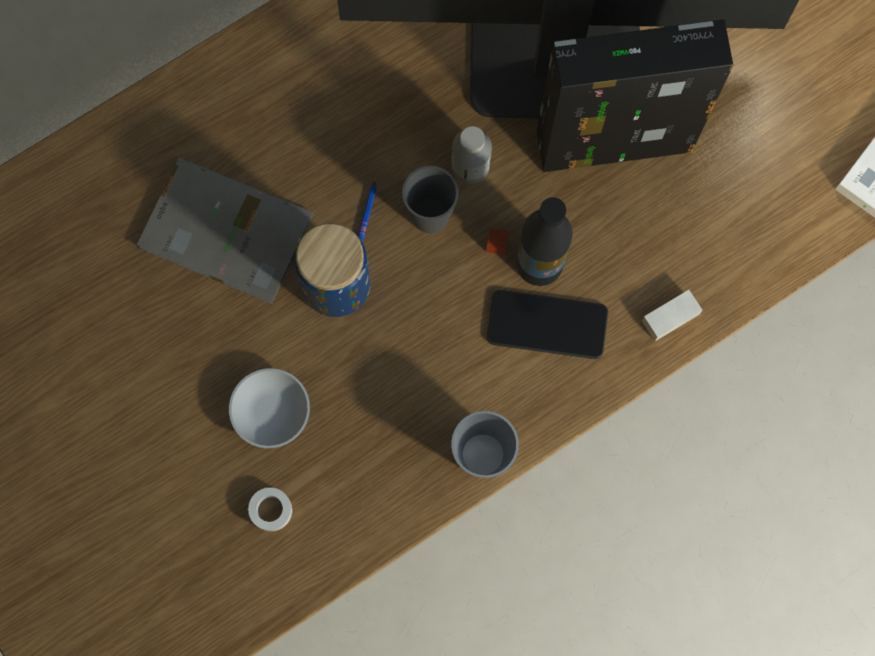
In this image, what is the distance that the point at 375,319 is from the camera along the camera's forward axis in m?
2.053

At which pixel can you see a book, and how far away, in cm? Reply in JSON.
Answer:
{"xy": [225, 230], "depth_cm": 206.7}

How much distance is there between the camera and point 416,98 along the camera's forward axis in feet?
6.951

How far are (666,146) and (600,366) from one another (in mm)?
292

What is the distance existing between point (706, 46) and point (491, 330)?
45.2 centimetres

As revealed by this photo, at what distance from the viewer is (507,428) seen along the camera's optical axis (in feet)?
6.400

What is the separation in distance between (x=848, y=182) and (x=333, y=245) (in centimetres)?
66.6

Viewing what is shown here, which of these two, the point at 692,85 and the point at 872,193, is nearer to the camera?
the point at 692,85

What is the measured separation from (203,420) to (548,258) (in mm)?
473

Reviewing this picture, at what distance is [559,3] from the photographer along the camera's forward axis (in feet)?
6.216

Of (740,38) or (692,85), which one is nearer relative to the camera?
(692,85)

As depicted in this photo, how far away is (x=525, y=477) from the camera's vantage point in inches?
107.98

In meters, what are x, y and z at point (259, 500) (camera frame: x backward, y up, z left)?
(-1.983, -0.209, 0.216)

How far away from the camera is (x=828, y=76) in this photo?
2.128 m

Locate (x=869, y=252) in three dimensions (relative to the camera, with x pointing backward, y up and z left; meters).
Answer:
(-2.832, 0.131, -0.749)

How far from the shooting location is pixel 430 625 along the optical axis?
268.7 centimetres

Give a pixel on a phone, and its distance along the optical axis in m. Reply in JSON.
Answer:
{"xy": [548, 324], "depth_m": 2.044}

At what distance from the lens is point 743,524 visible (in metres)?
2.727
